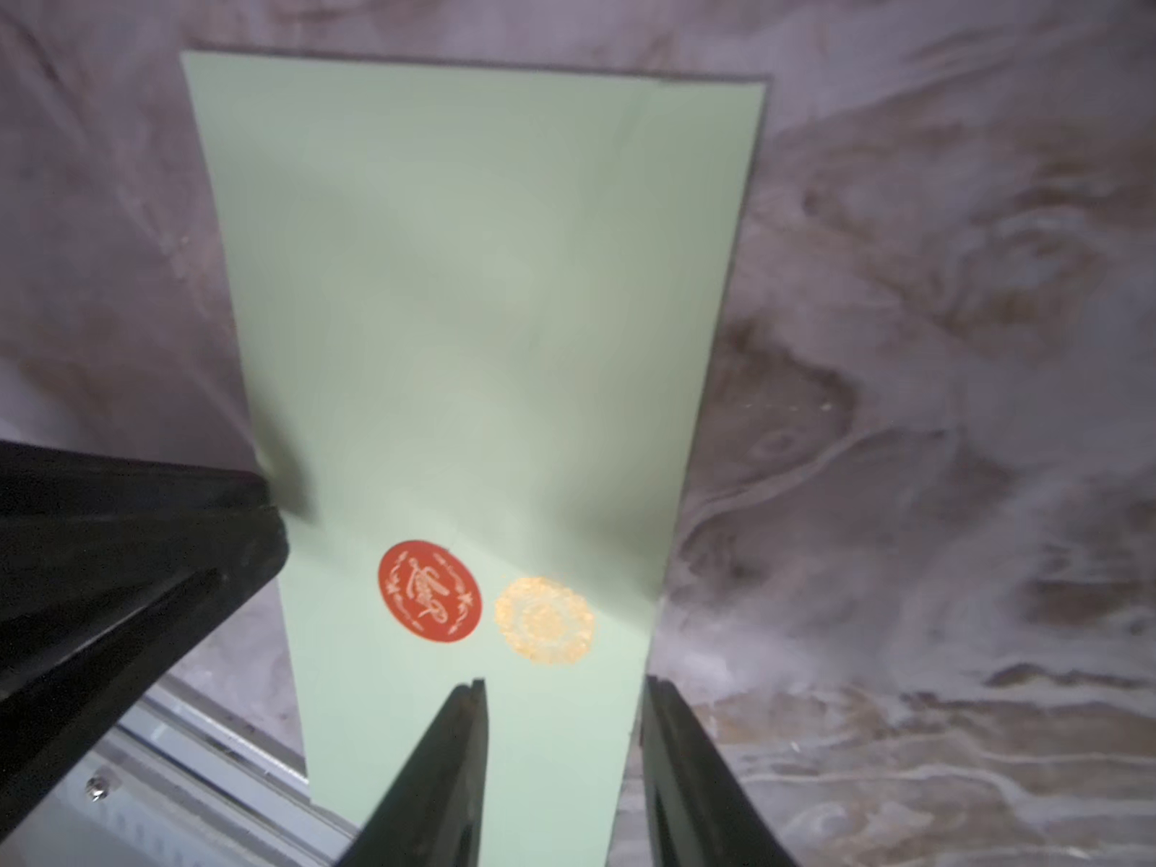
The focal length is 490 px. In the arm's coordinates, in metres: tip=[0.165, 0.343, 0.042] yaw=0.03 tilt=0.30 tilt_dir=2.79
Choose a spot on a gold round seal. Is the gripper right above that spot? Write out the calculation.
Gold round seal: at (543, 615)
Where the gripper would land: (598, 614)
Gap right in the picture ≈ -0.014 m
Gap up in the picture ≈ -0.004 m
Picture right, in the arm's axes = (cos(yaw), sin(yaw)) = (cos(0.03), sin(0.03)) = (1.000, 0.030)
Picture up, in the arm's axes = (-sin(yaw), cos(yaw)) = (-0.030, 1.000)
Move = gap right * picture right + gap up * picture up = -0.014 * (1.000, 0.030) + (-0.004) * (-0.030, 1.000) = (-0.014, -0.004) m
Goal = tip + move = (0.165, 0.343) + (-0.014, -0.004) = (0.151, 0.339) m
Distance to move = sqrt((-0.014)^2 + (-0.004)^2) = 0.015 m
Lined up (within 0.02 m)? 0.015 < 0.02, so yes
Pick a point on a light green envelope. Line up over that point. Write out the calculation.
Light green envelope: at (481, 227)
Where the gripper would land: (598, 614)
Gap right in the picture ≈ -0.025 m
Gap up in the picture ≈ 0.083 m
Picture right, in the arm's axes = (cos(yaw), sin(yaw)) = (cos(0.03), sin(0.03)) = (1.000, 0.030)
Picture up, in the arm's axes = (-sin(yaw), cos(yaw)) = (-0.030, 1.000)
Move = gap right * picture right + gap up * picture up = -0.025 * (1.000, 0.030) + 0.083 * (-0.030, 1.000) = (-0.027, 0.082) m
Goal = tip + move = (0.165, 0.343) + (-0.027, 0.082) = (0.138, 0.425) m
Distance to move = sqrt((-0.027)^2 + 0.082^2) = 0.086 m
Lined up to begin with (within 0.02 m)? 0.086 >= 0.02, so no
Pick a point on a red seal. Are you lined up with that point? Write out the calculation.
Red seal: at (428, 585)
Where the gripper would land: (598, 614)
Gap right in the picture ≈ -0.046 m
Gap up in the picture ≈ -0.002 m
Picture right, in the arm's axes = (cos(yaw), sin(yaw)) = (cos(0.03), sin(0.03)) = (1.000, 0.030)
Picture up, in the arm's axes = (-sin(yaw), cos(yaw)) = (-0.030, 1.000)
Move = gap right * picture right + gap up * picture up = -0.046 * (1.000, 0.030) + (-0.002) * (-0.030, 1.000) = (-0.046, -0.003) m
Goal = tip + move = (0.165, 0.343) + (-0.046, -0.003) = (0.119, 0.340) m
Distance to move = sqrt((-0.046)^2 + (-0.003)^2) = 0.046 m
Lined up (within 0.02 m)? 0.046 >= 0.02, so no
